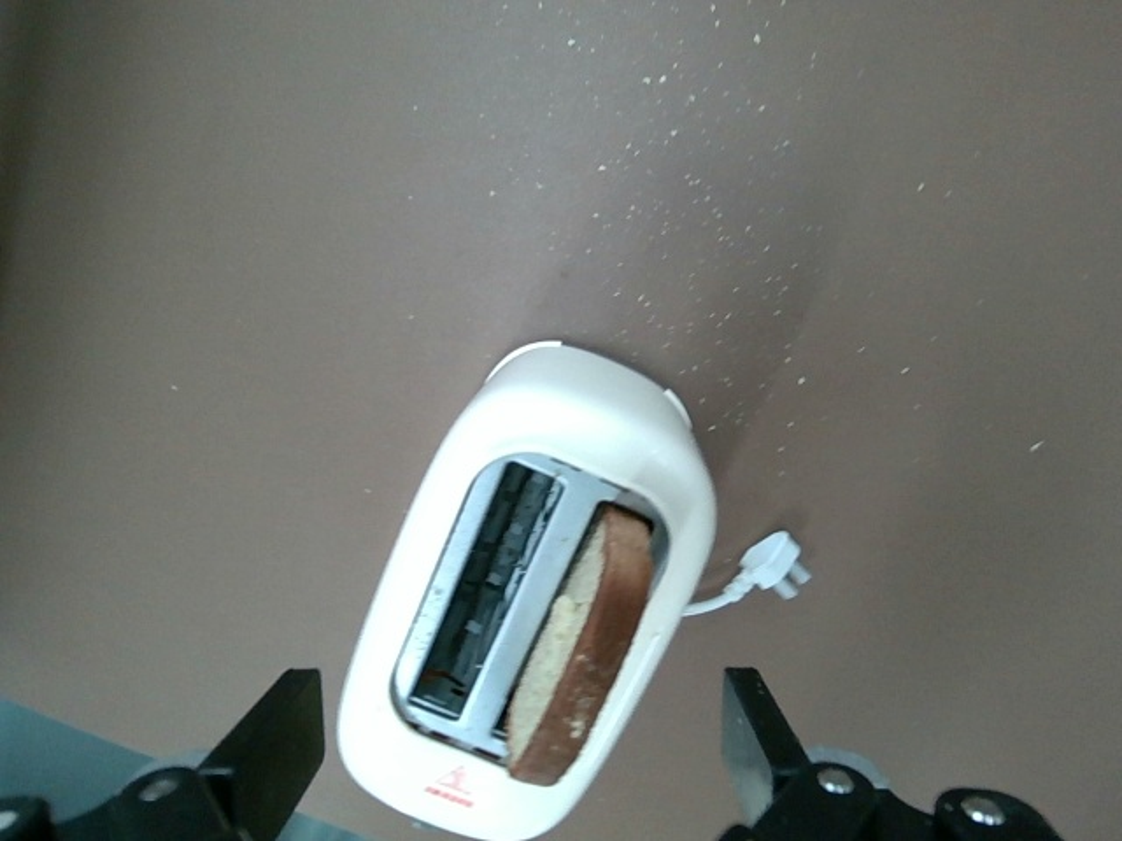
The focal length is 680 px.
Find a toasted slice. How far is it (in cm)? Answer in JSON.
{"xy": [579, 652], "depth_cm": 23.3}
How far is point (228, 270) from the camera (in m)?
0.42
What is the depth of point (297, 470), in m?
0.45
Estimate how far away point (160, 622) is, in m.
0.49
